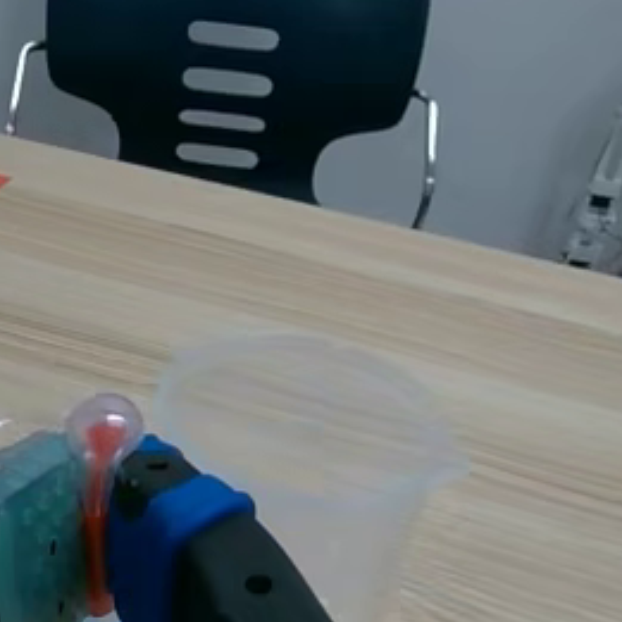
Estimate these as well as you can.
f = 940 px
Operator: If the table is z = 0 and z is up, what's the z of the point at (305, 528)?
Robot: Approx. 88 mm
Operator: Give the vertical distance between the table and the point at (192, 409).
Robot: Approx. 85 mm
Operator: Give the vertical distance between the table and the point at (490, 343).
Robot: Approx. 0 mm
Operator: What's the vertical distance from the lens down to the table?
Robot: Approx. 232 mm
